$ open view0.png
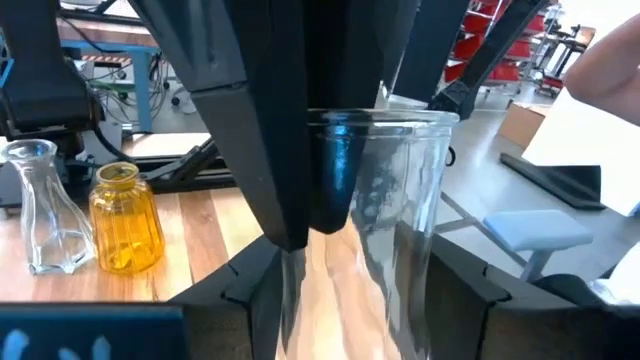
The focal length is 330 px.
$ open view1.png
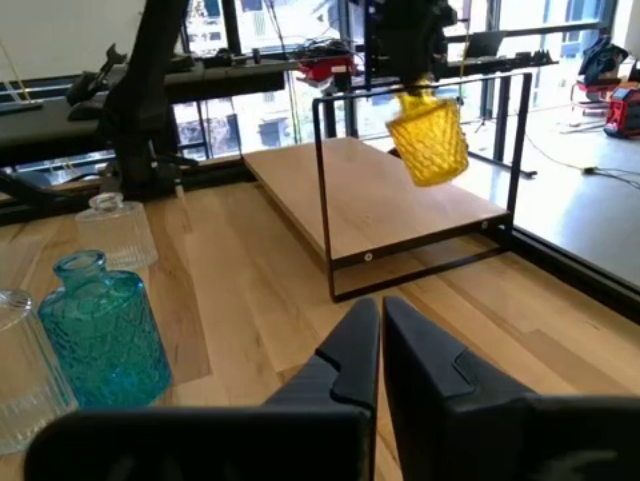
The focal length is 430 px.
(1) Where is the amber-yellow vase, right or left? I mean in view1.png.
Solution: right
